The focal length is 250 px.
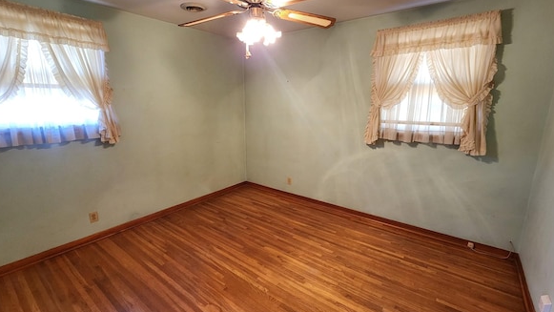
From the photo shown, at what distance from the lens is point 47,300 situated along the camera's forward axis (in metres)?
1.90

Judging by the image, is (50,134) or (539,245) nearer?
(539,245)

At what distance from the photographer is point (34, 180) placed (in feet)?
7.44

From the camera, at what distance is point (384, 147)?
2.95 meters

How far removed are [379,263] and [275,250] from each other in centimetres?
100

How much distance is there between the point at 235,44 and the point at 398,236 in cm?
345

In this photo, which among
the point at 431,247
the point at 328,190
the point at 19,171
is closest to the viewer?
the point at 19,171

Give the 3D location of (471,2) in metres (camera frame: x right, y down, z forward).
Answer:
(1.77, -1.39, 2.25)

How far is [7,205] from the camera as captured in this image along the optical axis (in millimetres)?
2151

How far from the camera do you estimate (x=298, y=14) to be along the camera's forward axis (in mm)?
1825

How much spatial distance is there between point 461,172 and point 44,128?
13.0 ft

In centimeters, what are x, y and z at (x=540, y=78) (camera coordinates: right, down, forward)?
(221, -65, 208)

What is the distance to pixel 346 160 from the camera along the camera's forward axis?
3264 mm

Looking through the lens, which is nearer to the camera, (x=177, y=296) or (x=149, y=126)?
(x=177, y=296)

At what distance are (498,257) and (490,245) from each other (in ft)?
0.37

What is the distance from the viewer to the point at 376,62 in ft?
9.19

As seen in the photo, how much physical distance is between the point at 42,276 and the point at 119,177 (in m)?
1.07

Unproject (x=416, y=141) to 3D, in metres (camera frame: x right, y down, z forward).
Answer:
(1.51, -0.16, 2.70)

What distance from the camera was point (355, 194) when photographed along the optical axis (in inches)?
129

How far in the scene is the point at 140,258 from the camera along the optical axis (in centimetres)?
240

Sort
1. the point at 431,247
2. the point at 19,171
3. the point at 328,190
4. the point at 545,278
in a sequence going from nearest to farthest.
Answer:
1. the point at 545,278
2. the point at 19,171
3. the point at 431,247
4. the point at 328,190

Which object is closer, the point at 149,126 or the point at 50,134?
the point at 50,134

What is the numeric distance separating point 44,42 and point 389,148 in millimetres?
3509
